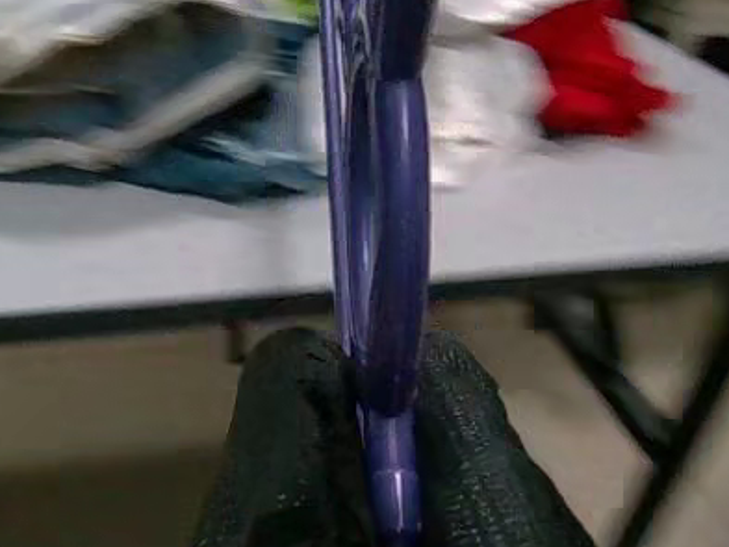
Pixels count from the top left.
Depth estimate for point (470, 432), please.
A: 7.0 cm B: 13.8 cm
Answer:
A
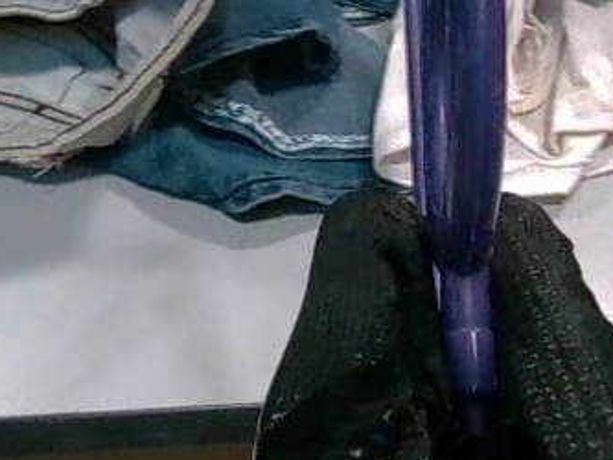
Depth estimate for point (109, 192), please.
A: 27.8 cm B: 57.3 cm
Answer:
A
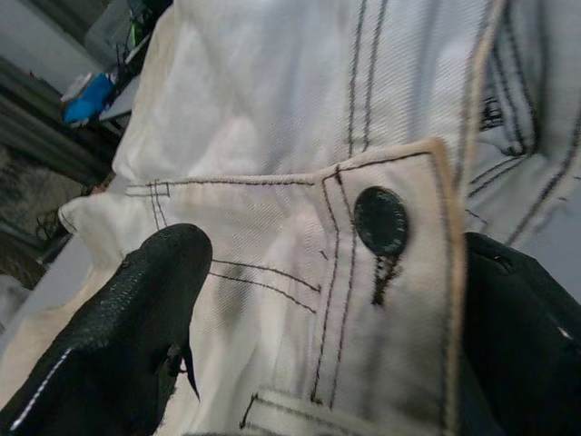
Depth estimate for point (132, 341), please.
A: 29.8 cm B: 17.6 cm C: 10.4 cm D: 6.2 cm
Answer:
D
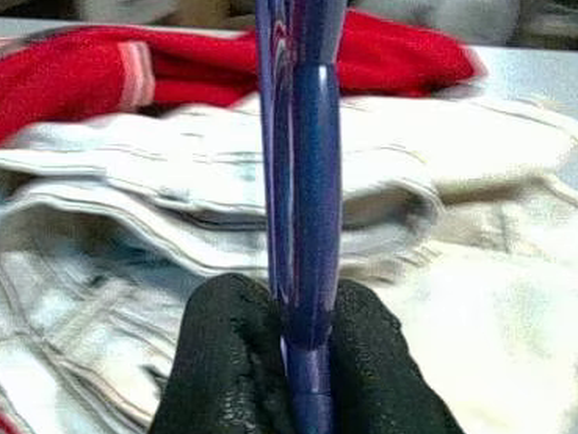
Depth estimate for point (401, 358), please.
A: 4.6 cm B: 7.4 cm C: 18.8 cm D: 11.8 cm
Answer:
B
